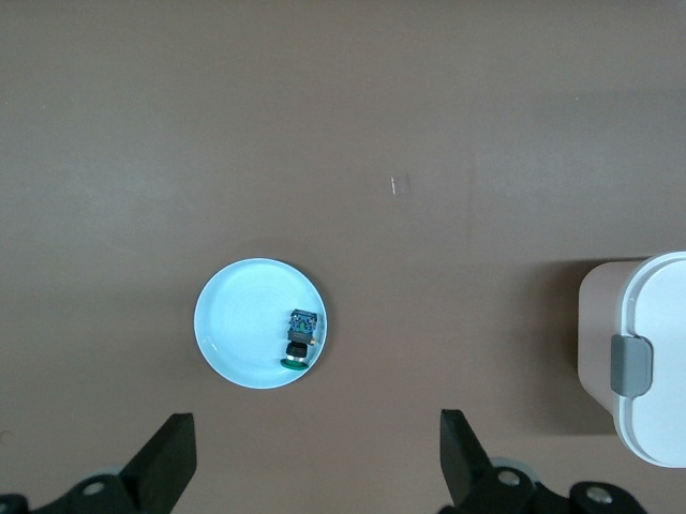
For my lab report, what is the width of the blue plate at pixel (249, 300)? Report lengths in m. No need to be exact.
0.18
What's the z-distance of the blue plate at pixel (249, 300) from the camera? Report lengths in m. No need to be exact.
0.59
